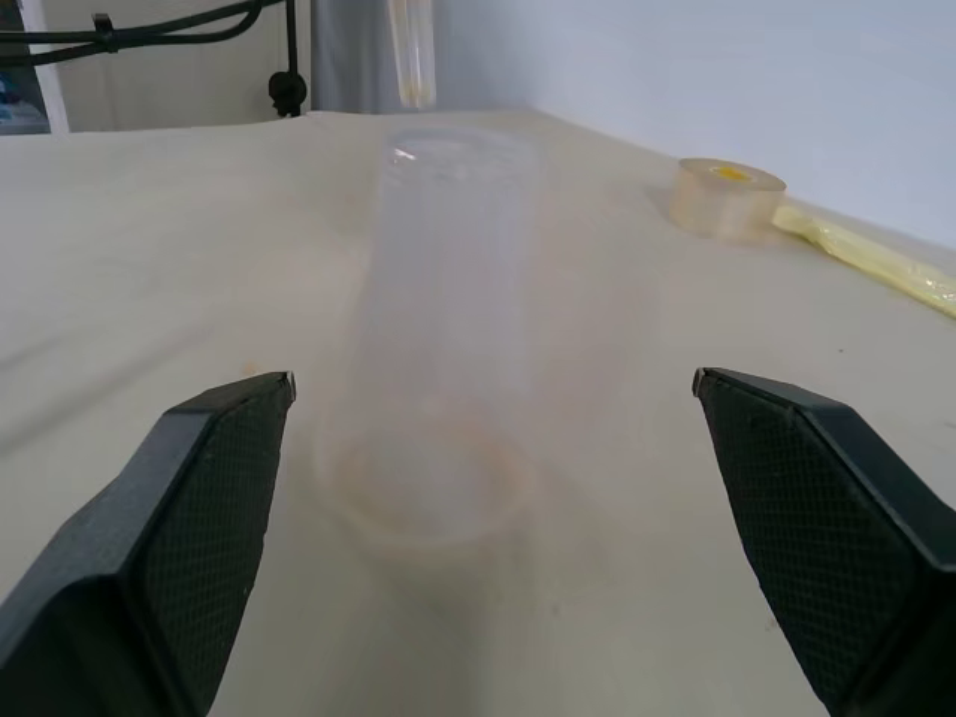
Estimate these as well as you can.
The width of the tape roll is 85 mm.
The estimated depth of the tape roll from the camera is 507 mm.
